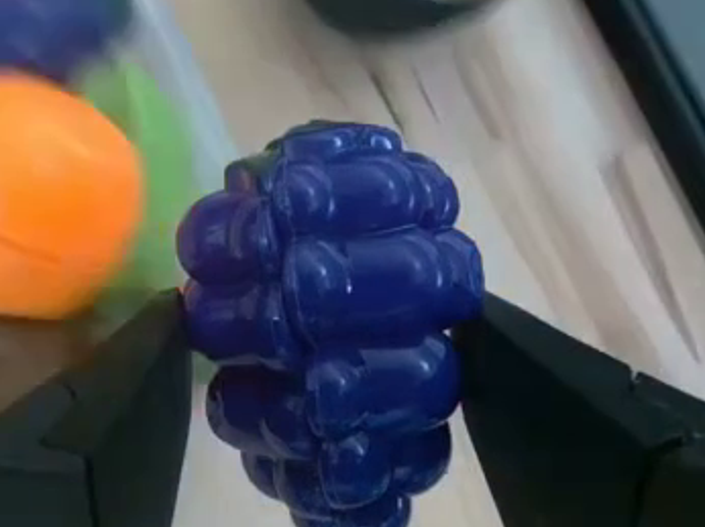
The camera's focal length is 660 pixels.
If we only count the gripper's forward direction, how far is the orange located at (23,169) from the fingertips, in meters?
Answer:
0.029
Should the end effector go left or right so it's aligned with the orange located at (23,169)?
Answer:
left
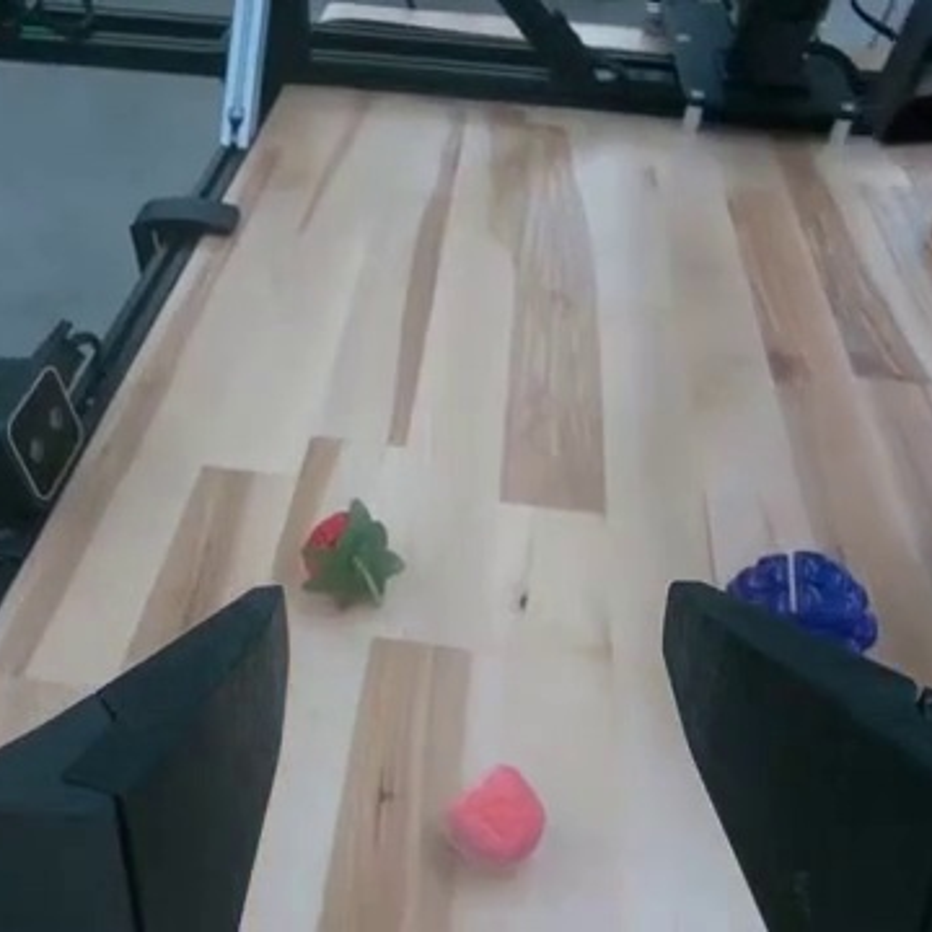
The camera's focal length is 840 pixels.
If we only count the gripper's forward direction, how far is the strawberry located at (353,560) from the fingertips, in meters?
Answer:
0.184
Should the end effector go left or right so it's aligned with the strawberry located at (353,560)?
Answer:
left
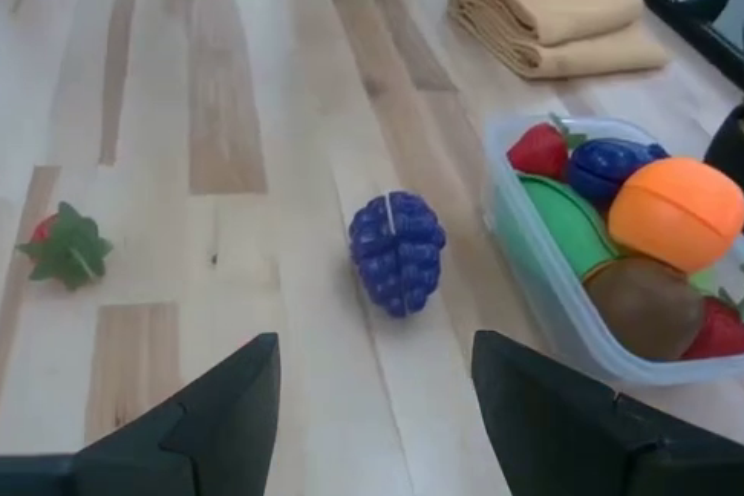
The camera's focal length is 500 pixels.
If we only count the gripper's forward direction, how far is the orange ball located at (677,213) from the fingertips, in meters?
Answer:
0.115
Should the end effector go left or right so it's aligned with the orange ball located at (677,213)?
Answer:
right
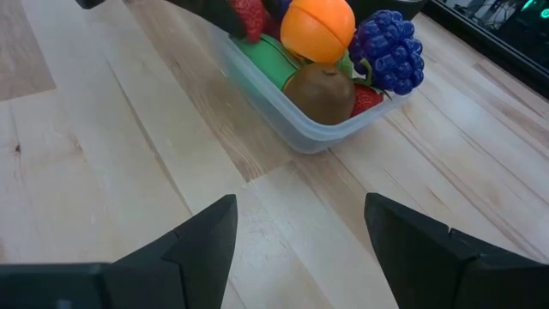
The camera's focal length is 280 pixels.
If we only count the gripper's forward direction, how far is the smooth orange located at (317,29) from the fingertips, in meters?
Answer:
0.111
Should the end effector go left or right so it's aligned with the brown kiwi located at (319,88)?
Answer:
right
